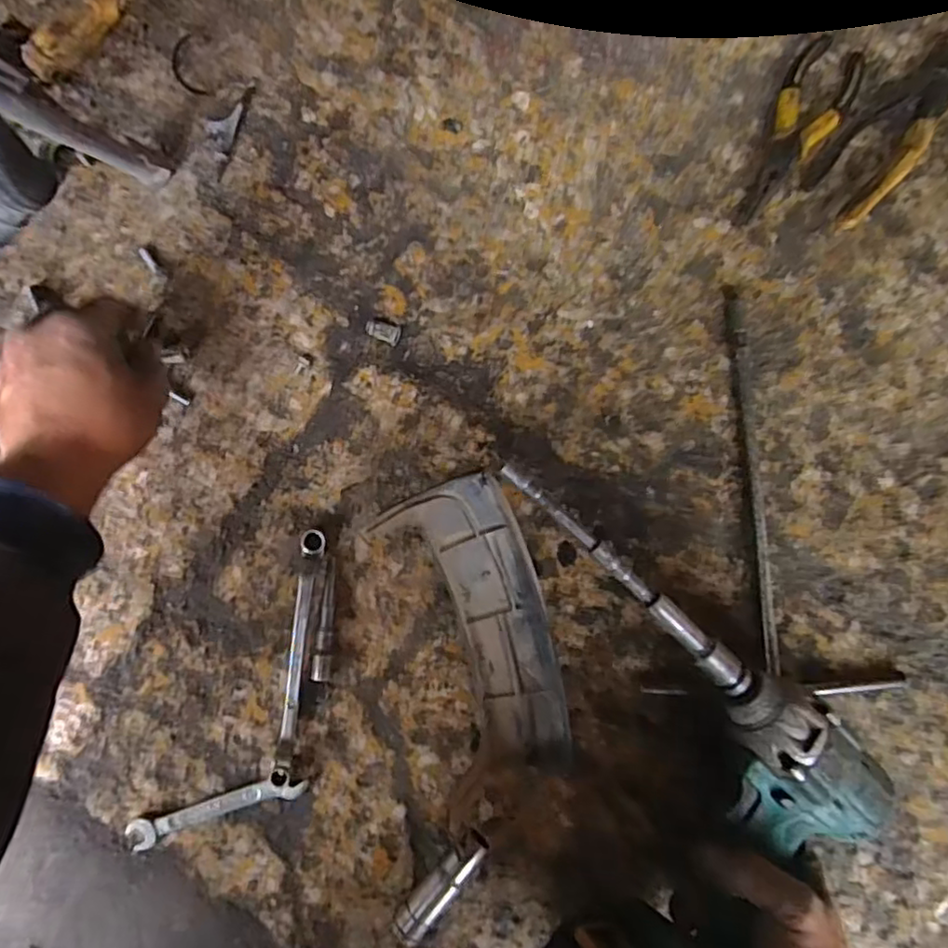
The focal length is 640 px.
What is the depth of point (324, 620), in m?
0.43
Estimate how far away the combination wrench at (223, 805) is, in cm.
42.4
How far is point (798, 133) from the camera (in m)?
0.47
